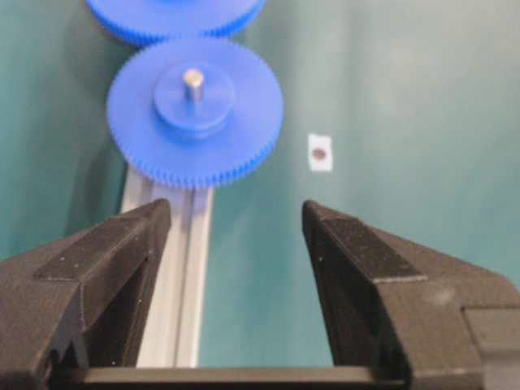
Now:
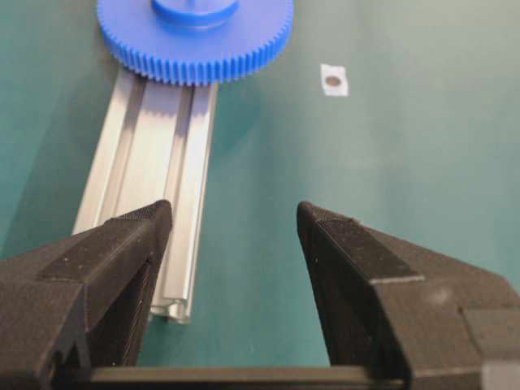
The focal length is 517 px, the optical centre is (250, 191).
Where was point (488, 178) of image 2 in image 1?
hidden
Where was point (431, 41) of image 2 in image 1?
[412, 102]
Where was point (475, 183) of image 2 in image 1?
hidden
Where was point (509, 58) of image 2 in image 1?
[483, 121]
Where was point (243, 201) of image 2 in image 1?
[237, 284]
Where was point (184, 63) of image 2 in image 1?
[185, 176]
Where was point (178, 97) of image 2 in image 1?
[181, 194]
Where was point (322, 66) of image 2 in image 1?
[310, 136]
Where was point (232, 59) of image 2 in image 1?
[228, 170]
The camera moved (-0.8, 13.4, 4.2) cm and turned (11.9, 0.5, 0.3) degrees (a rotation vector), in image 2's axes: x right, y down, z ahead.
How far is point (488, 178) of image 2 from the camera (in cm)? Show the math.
Match in image 1: hidden, so can't triangulate
Estimated depth ≈ 32.2 cm
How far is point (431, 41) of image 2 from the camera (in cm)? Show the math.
Match in image 1: (412, 102)
Lens distortion: small
Without the rotation = (412, 102) rotated by (-11.9, -0.5, -0.3) degrees = (405, 210)
Disparity in y = 210 − 41 = 169 px
Pixels from centre = 210 − 191 = 19 px
Depth = (focal length × move down − pixels from centre × move ahead) ÷ disparity = (517 × 13.4 − 19 × 4.2) ÷ 169 = (6927.8 − 79.8) ÷ 169 = 6848 ÷ 169 = 40.5 cm
